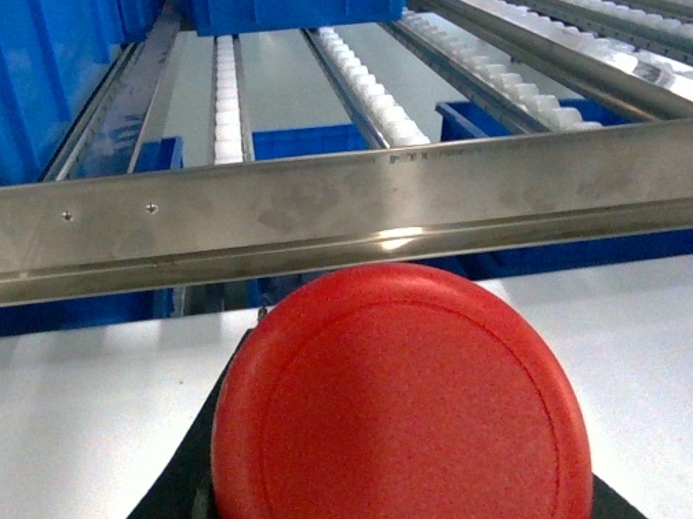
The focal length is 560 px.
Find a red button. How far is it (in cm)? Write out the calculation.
Pixel: (397, 410)
Endpoints: (218, 404), (577, 404)
Size in the image = 577 - 218 = 359 px
Real size ≈ 4.1 cm
Distance = focal length × real size / size in the image = 560 × 4.1 / 359 = 6.4 cm
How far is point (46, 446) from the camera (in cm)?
40.7
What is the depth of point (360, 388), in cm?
6.3
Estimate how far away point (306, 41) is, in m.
0.86
